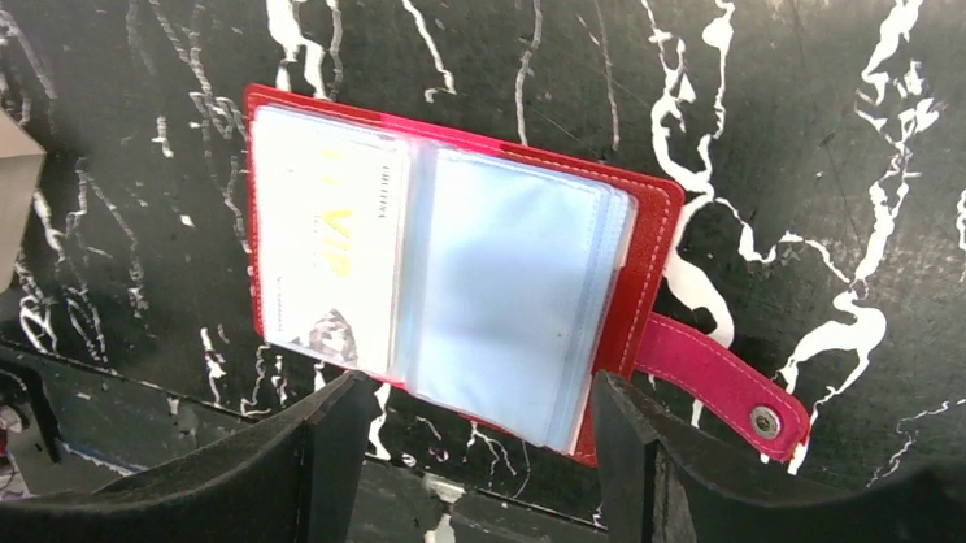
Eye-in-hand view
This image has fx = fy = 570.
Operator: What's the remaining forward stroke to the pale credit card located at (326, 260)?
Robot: 7.0 cm
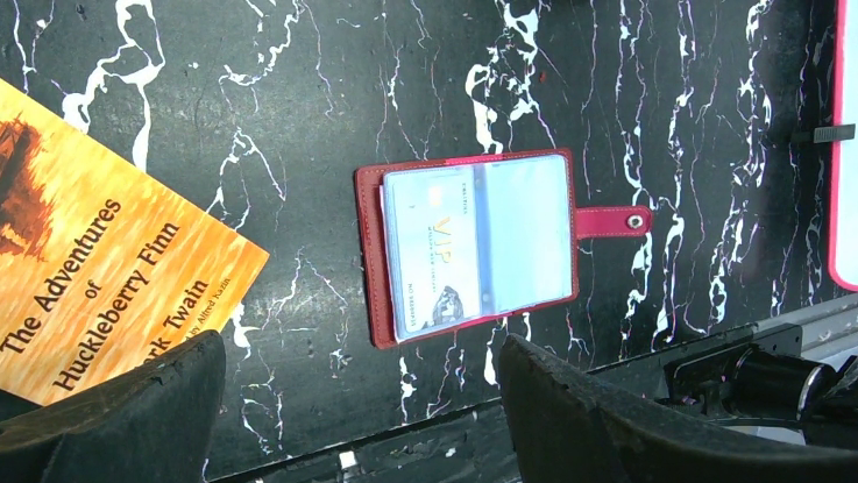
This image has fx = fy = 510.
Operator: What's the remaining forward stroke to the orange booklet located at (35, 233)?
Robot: 6.1 cm
